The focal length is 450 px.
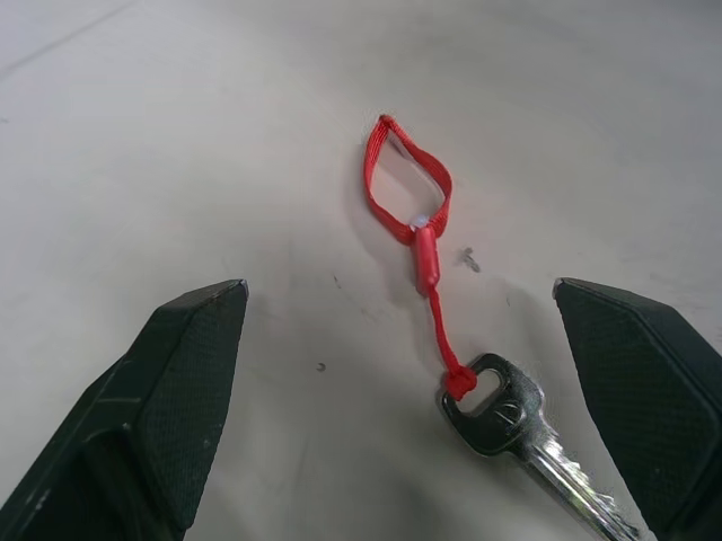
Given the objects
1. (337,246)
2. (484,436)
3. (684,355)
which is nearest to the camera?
(684,355)

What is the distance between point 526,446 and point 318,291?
6.4 cm

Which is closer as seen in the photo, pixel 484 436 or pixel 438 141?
pixel 484 436

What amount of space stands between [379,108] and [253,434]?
0.117m

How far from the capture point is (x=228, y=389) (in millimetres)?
89

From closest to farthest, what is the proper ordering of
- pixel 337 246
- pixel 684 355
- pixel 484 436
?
pixel 684 355
pixel 484 436
pixel 337 246

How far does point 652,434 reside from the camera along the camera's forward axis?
0.220 ft

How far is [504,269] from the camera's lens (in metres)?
0.123

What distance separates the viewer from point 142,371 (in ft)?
0.208

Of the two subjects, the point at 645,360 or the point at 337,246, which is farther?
the point at 337,246

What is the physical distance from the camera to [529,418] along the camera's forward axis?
0.102 meters

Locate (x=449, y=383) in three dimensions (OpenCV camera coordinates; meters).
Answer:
(0.021, 0.027, 0.107)

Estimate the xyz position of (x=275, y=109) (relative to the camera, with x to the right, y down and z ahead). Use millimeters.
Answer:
(-31, -60, 165)

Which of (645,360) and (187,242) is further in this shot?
(187,242)

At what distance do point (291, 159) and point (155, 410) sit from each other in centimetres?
10.6

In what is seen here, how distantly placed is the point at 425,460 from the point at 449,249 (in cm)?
5.7

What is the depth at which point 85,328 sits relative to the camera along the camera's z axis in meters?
0.121

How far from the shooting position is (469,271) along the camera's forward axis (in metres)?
0.124

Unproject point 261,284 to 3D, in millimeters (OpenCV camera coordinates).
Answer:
(-28, 4, 126)

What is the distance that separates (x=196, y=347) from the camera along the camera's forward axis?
74 millimetres

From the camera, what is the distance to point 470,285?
0.121 meters

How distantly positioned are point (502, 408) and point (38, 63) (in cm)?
23.4

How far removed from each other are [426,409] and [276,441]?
3.6 cm
